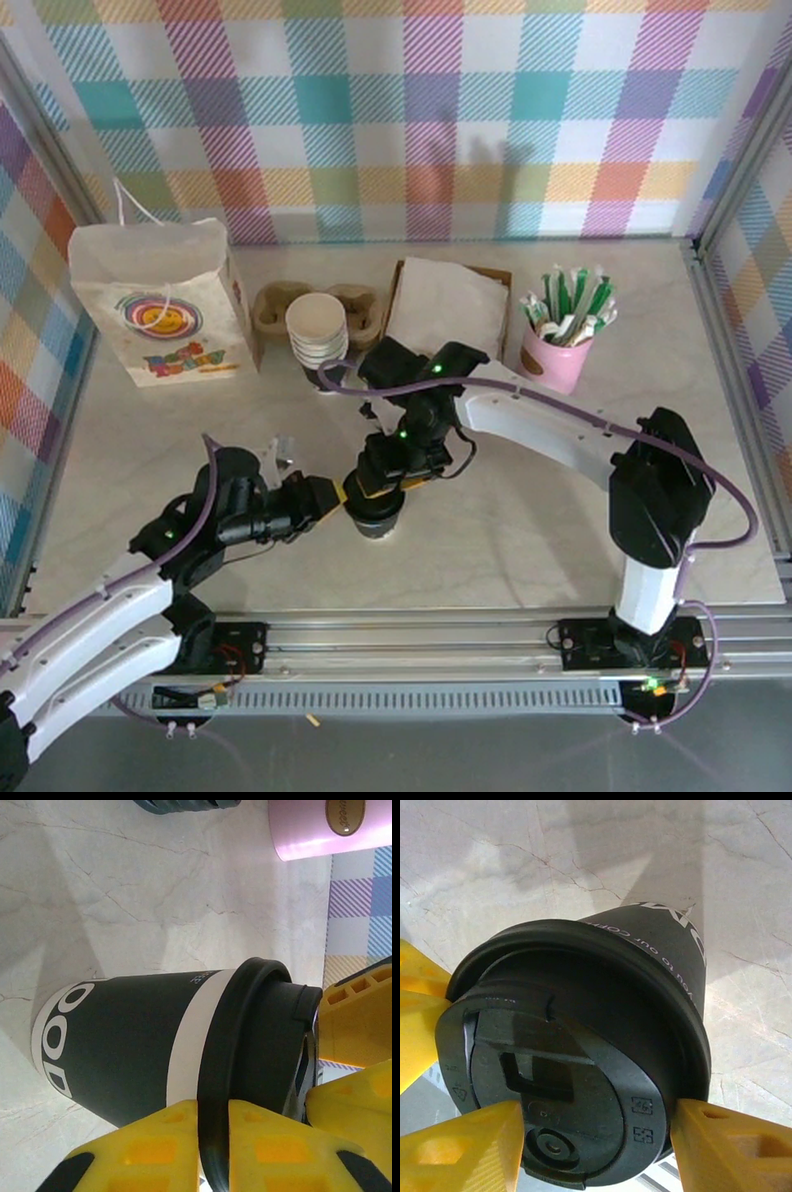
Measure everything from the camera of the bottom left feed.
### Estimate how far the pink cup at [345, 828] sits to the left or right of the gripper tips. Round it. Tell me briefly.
Best guess: 15 centimeters to the right.

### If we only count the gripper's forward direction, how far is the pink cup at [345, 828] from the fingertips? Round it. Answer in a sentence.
It's 33 centimeters.

